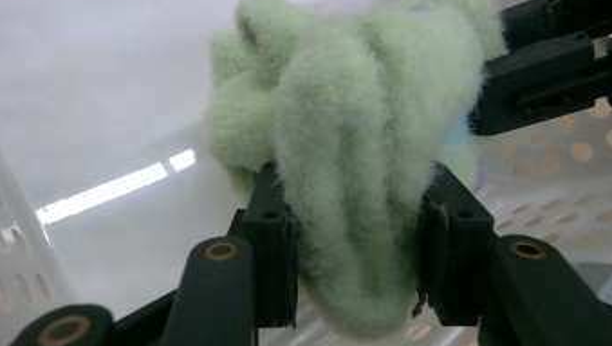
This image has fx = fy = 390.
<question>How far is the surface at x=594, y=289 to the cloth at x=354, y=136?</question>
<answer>About 9.0cm apart.</answer>
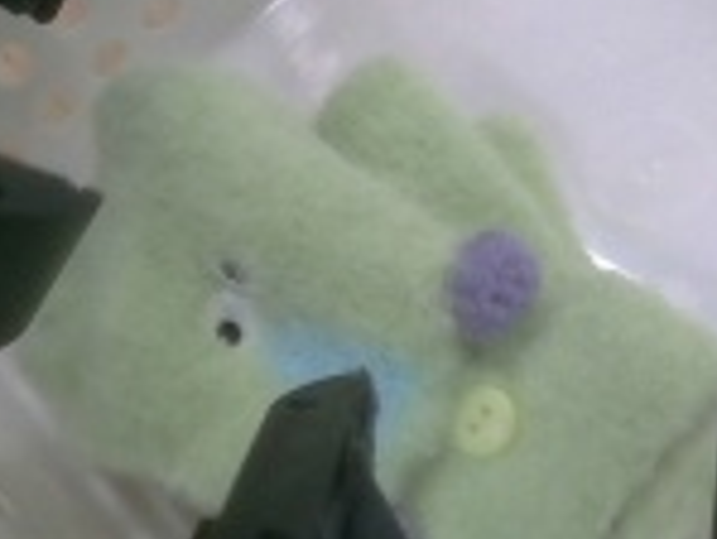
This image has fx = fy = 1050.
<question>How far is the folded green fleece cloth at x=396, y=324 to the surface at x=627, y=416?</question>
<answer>About 3.7cm apart.</answer>
